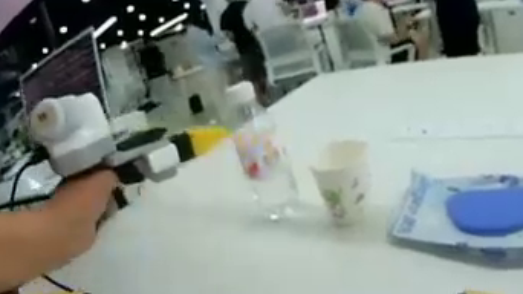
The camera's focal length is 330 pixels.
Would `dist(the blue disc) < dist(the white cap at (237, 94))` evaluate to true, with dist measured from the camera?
yes
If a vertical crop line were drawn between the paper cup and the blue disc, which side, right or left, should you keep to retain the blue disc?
right
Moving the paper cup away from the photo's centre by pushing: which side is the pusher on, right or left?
left
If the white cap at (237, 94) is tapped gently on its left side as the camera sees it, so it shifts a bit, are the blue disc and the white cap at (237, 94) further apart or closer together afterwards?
closer together
